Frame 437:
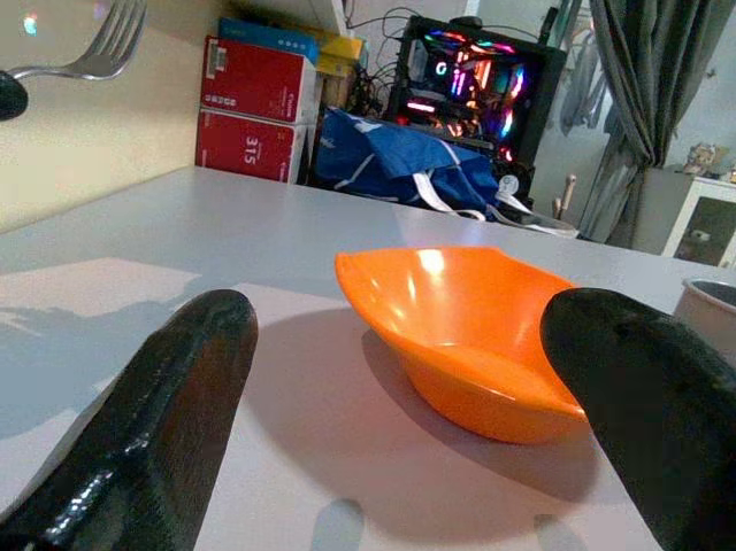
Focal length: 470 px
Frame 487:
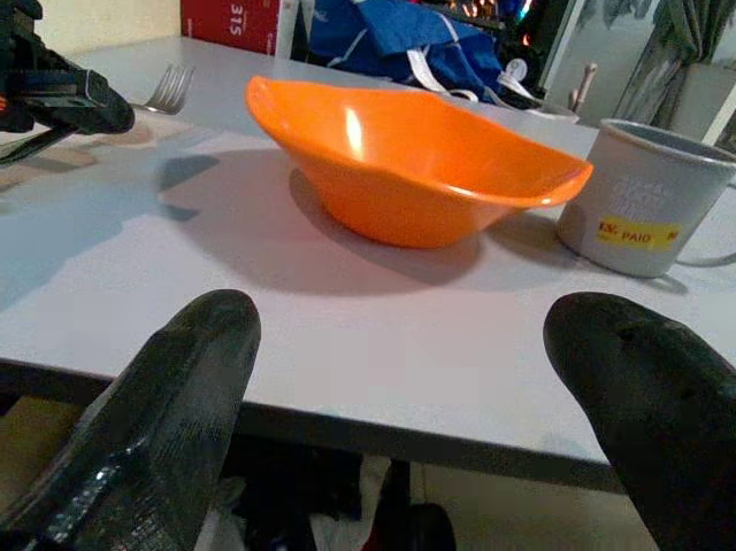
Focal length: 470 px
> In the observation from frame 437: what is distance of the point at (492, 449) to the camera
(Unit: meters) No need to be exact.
0.22 m
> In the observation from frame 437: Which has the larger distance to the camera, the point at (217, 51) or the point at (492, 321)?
the point at (217, 51)
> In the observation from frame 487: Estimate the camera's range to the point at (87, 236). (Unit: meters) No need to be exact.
0.21 m
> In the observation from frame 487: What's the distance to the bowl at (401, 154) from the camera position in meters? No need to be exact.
0.33 m
